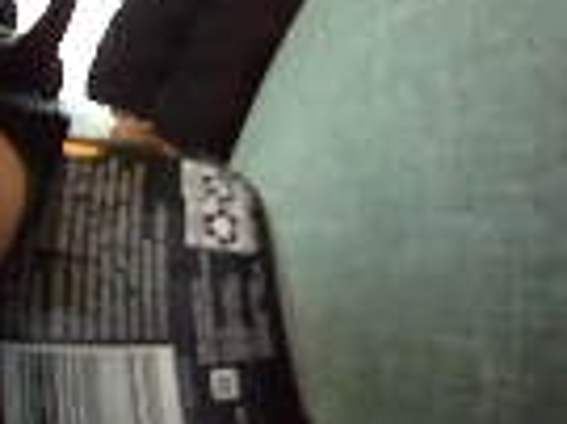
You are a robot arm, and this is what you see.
**Question:** Work out which of pixel column 363, row 308 and pixel column 485, row 329 is closer to the camera.
**Answer:** pixel column 485, row 329

**Question:** Is pixel column 480, row 421 farther from the camera than pixel column 392, row 69?
**Answer:** no

**Question:** Need depth of pixel column 493, row 216 from the camera.
**Answer:** 8.2cm

